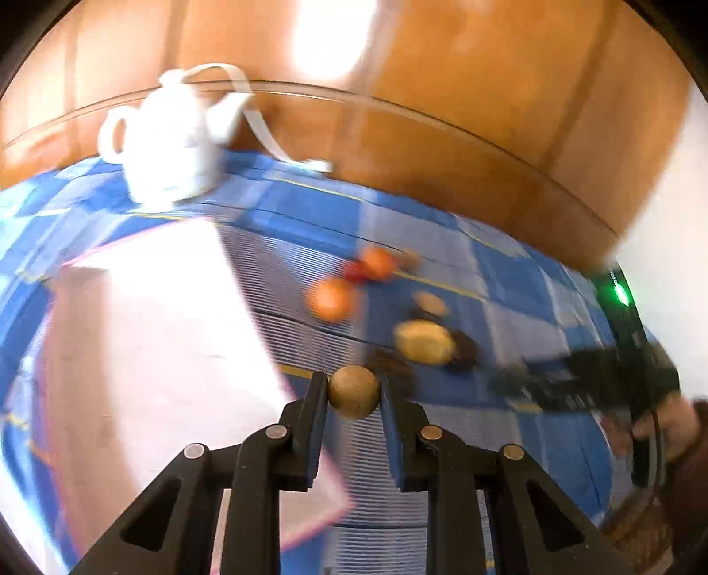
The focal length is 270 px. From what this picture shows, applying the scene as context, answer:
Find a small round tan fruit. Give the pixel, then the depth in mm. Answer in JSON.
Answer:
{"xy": [354, 391], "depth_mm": 103}

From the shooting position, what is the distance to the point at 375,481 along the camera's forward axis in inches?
6.44

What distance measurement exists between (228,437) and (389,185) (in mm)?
479

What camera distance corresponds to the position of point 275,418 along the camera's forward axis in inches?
6.84

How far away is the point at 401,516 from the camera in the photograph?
0.148m

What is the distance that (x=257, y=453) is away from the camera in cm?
6.2

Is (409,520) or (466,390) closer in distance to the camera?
(409,520)

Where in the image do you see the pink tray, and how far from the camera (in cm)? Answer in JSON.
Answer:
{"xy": [146, 345], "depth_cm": 17.6}

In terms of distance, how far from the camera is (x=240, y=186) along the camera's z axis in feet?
1.196

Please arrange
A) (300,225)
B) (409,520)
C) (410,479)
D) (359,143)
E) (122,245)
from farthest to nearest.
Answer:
(359,143) → (300,225) → (122,245) → (409,520) → (410,479)

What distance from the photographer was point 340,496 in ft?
0.417

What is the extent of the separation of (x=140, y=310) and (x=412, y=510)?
280 millimetres

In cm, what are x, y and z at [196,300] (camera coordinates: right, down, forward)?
(-14.0, -0.7, 21.7)

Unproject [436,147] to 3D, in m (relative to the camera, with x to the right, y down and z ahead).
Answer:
(0.150, -0.288, 0.409)

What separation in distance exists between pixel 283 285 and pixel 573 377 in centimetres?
27.2

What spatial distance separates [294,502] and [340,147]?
0.503 meters

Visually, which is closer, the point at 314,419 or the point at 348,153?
the point at 314,419

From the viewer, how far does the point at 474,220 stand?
0.486 m

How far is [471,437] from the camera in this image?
8.03 inches
